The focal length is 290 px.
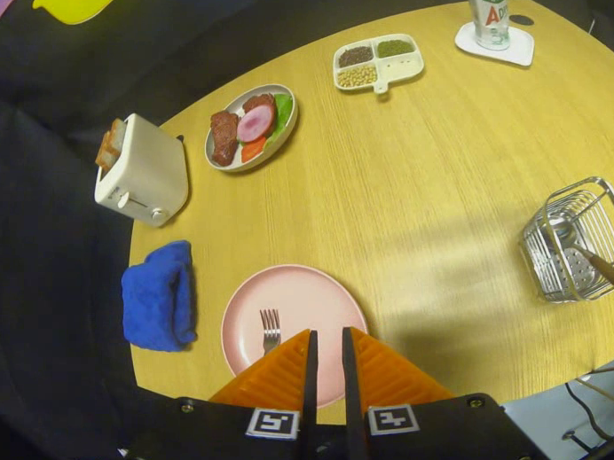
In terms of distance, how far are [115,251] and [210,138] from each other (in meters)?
0.446

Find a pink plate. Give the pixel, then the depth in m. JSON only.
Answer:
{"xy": [309, 299], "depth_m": 0.339}

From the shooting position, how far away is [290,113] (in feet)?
1.450

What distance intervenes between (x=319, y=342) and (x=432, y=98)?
1.362 ft

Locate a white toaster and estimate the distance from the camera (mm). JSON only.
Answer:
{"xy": [143, 170], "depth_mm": 403}

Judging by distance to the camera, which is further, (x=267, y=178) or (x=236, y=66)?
(x=236, y=66)

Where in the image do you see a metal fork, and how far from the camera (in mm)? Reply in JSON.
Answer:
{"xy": [270, 328], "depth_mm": 352}

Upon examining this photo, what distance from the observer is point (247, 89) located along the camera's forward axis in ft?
1.855

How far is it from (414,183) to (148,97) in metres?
0.710

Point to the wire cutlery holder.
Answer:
(579, 238)

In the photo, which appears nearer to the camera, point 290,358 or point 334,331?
point 290,358

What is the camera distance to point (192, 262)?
46.2 centimetres

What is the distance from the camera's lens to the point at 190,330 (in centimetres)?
40.0

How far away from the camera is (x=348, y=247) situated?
1.142 feet

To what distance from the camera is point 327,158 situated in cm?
40.5

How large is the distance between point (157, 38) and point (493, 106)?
693mm

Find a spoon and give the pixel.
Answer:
[610,276]

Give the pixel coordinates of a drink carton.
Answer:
(488, 6)

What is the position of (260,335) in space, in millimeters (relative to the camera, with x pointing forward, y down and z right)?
(353, 161, -64)

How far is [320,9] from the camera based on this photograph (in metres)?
0.434

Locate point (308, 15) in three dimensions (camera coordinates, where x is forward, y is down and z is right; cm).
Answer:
(45.0, -53.5, -1.1)

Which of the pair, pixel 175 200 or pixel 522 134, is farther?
pixel 175 200

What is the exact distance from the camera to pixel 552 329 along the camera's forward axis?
0.199 meters
